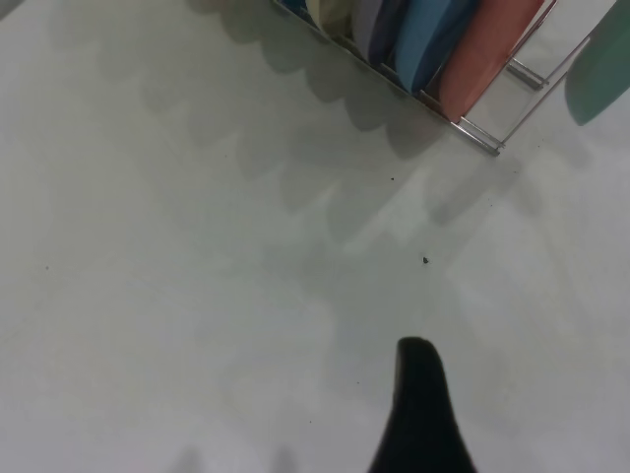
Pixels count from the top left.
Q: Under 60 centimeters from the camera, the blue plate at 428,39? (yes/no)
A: yes
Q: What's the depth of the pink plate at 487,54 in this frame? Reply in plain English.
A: It's about 34.7 centimeters away.
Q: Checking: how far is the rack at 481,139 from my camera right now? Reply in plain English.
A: Somewhere near 48.6 centimeters.
